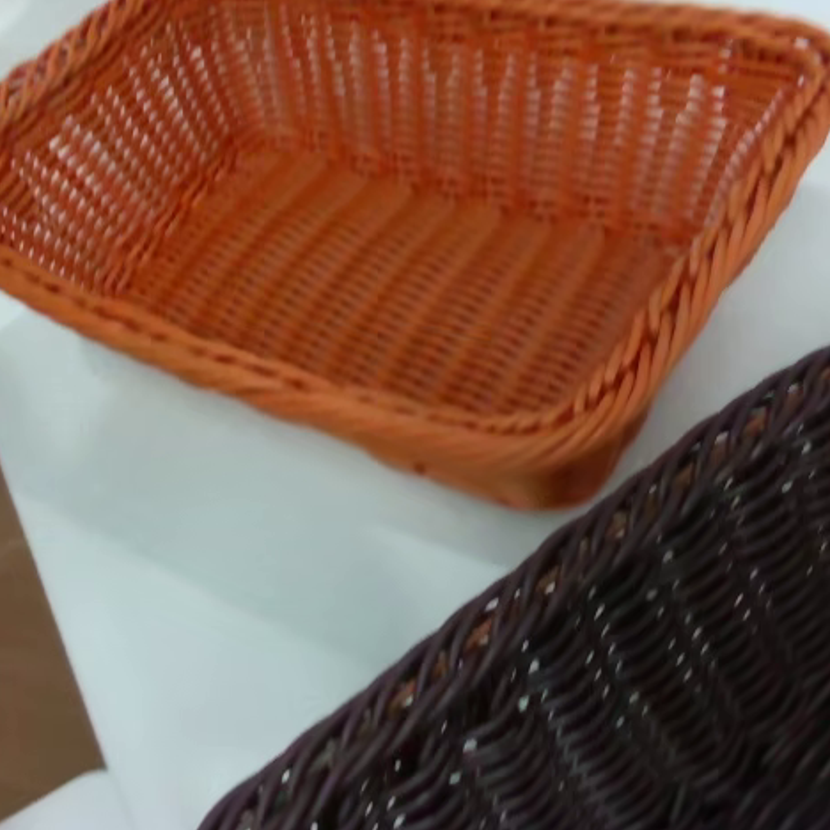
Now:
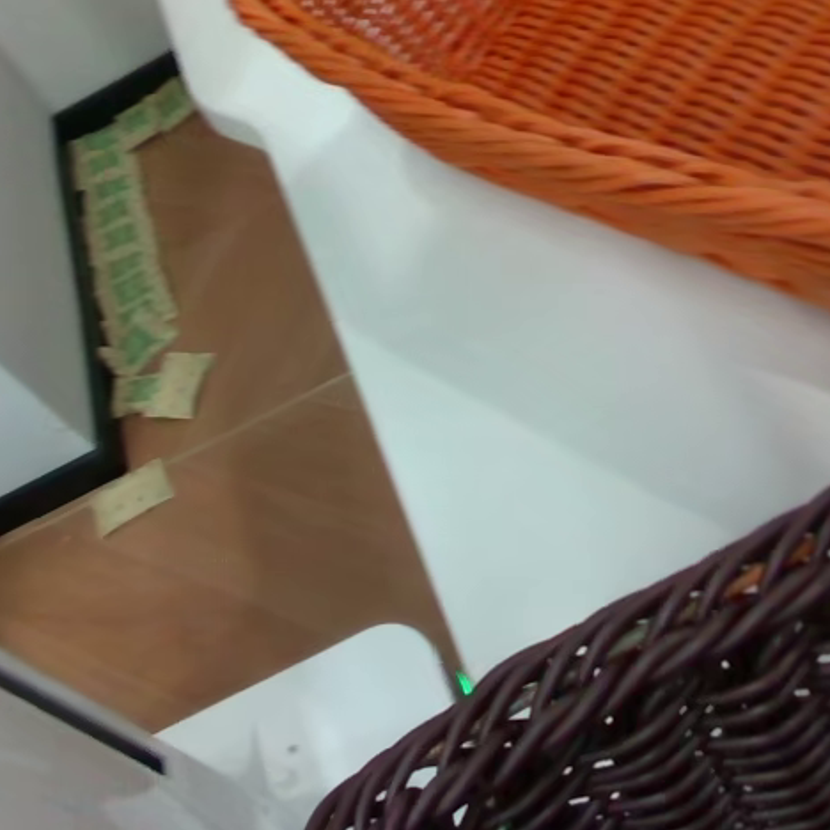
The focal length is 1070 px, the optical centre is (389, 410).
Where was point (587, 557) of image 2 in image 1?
[230, 692]
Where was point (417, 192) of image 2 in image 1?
[91, 372]
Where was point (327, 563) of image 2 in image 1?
[36, 717]
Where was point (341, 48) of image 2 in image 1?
[8, 263]
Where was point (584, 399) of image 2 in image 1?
[231, 554]
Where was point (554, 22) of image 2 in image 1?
[210, 230]
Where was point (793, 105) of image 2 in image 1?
[393, 310]
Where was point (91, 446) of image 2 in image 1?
out of view
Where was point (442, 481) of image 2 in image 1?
[107, 633]
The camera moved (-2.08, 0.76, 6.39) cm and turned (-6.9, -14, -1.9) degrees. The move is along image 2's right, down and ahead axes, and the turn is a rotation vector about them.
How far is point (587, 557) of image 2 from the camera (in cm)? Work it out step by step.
Match in image 1: (230, 692)
Lens distortion: small
Corrected for the turn = (230, 692) rotated by (6.9, 14, 1.9) degrees = (487, 555)
Parallax in x = 487 - 587 = -100 px
Pixels from centre = 487 - 389 = 98 px
Depth = (focal length * move right - pixels from centre * move ahead) / parallax = (1070 * (-2.08) - 98 * 6.39) / (-100) = (-2225.6 - 626.22) / (-100) = -2851.82 / (-100) = 28.5 cm
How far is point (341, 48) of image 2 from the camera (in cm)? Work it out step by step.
Match in image 1: (8, 263)
Lens distortion: small
Corrected for the turn = (8, 263) rotated by (6.9, 14, 1.9) degrees = (286, 132)
Parallax in y = 132 - 48 = 84 px
Pixels from centre = 132 - 410 = -278 px
Depth = (focal length * move down - pixels from centre * move ahead) / parallax = (1070 * 0.76 - (-278) * 6.39) / 84 = (813.2 - (-1776.42)) / 84 = 2589.62 / 84 = 30.8 cm
